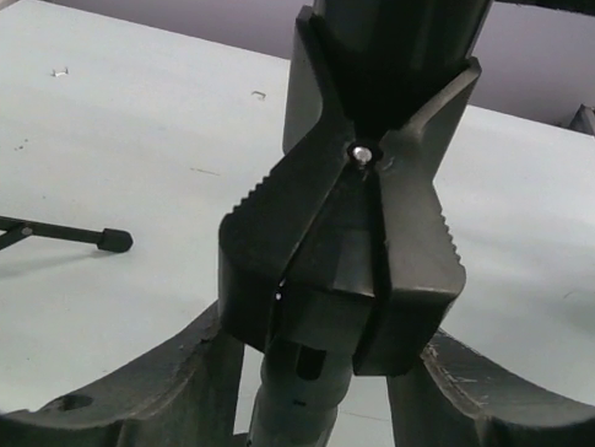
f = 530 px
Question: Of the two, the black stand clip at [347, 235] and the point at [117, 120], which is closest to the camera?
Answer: The black stand clip at [347, 235]

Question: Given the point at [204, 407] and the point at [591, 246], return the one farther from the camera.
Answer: The point at [591, 246]

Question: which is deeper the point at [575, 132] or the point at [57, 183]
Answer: The point at [575, 132]

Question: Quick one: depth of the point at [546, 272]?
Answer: Around 41.9cm

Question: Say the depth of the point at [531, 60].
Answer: Around 63.3cm

